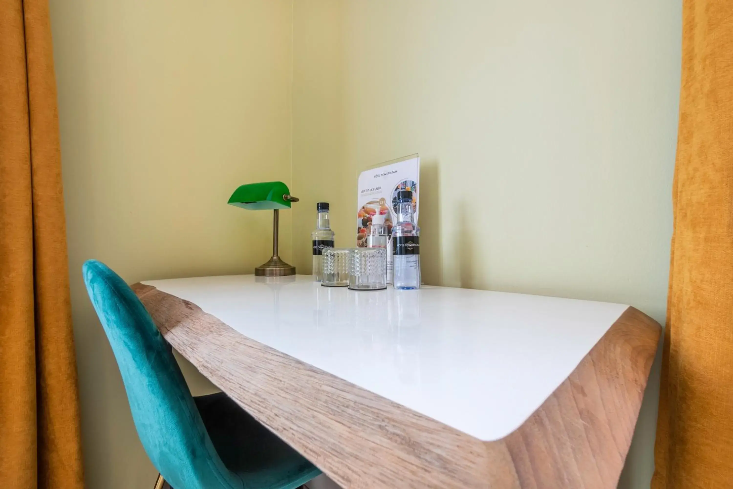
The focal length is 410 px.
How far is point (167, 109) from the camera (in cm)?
134.4
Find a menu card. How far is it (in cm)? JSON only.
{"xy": [385, 196], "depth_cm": 114.0}
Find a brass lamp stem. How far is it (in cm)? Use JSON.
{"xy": [275, 259], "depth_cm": 132.8}
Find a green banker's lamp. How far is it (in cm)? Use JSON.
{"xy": [267, 202], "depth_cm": 127.4}
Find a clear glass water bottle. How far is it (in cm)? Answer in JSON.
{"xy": [406, 244], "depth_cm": 89.5}
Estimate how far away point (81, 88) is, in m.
1.182
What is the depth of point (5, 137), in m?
0.973
